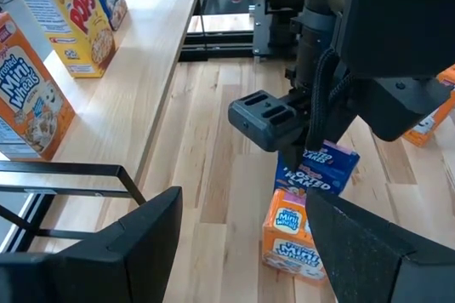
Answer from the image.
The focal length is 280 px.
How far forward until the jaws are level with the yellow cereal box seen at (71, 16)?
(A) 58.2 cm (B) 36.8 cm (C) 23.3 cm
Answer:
C
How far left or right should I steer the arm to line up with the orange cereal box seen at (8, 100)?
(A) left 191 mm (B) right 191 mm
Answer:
A
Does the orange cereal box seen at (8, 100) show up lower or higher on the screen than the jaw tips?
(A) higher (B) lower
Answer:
A
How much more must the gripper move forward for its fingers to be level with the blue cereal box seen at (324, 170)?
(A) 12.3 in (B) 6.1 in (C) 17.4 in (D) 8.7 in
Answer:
B
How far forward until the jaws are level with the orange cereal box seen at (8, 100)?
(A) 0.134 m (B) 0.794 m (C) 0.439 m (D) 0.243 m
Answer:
A
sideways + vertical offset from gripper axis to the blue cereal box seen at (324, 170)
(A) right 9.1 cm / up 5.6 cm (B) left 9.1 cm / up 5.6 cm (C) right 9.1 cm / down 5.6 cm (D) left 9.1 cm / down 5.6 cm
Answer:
C
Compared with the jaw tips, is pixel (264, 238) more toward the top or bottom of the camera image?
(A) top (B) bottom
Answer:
B
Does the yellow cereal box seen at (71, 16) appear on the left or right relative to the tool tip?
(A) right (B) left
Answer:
B
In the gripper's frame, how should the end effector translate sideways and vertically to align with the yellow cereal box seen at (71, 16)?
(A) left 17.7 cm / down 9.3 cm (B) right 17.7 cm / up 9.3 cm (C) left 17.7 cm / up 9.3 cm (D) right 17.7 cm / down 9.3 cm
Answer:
C
